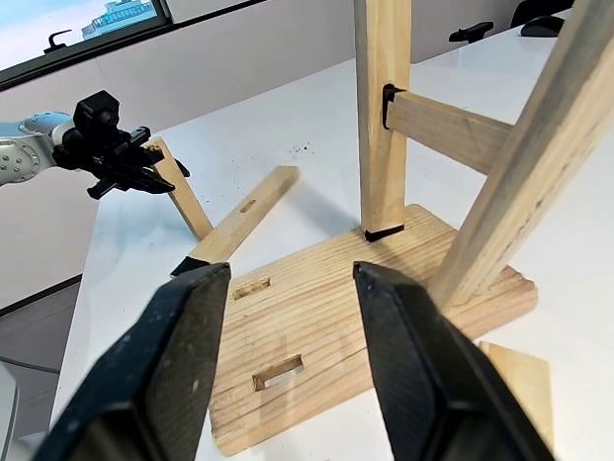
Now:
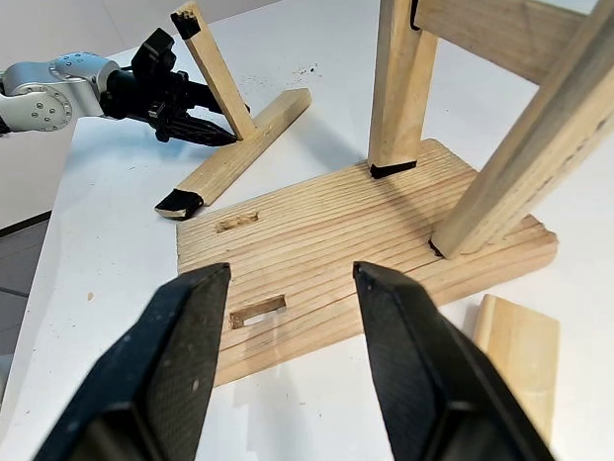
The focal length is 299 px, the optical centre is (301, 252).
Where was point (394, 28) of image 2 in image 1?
[370, 129]
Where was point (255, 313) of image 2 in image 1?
[275, 374]
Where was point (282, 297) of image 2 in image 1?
[298, 357]
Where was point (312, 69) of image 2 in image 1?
[306, 147]
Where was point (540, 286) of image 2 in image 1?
[529, 329]
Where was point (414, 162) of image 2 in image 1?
[402, 226]
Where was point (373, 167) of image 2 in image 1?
[367, 232]
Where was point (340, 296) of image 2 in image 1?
[351, 352]
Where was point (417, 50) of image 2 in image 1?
[391, 143]
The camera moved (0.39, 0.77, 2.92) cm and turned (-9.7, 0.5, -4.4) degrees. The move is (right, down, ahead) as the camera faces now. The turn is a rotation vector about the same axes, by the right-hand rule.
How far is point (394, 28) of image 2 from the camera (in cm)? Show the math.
In image 1: (370, 129)
Lens distortion: small
With the camera's turn undone = (370, 129) rotated by (9.7, -0.5, 4.4) degrees = (385, 71)
Disparity in y = 71 - 28 = 43 px
Pixels from centre = 71 - 252 = -181 px
Depth = (focal length * move down - pixels from centre * move ahead) / disparity = (299 * 0.77 - (-181) * 2.92) / 43 = (230.23 - (-528.52)) / 43 = 758.75 / 43 = 17.6 cm
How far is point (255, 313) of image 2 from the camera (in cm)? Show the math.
In image 1: (275, 374)
Lens distortion: small
With the camera's turn undone = (275, 374) rotated by (9.7, -0.5, 4.4) degrees = (267, 316)
Disparity in x = 267 - 255 = 12 px
Pixels from centre = 267 - 301 = -34 px
Depth = (focal length * move right - pixels from centre * move ahead) / disparity = (299 * 0.39 - (-34) * 2.92) / 12 = (116.61 - (-99.28)) / 12 = 215.89 / 12 = 18.0 cm
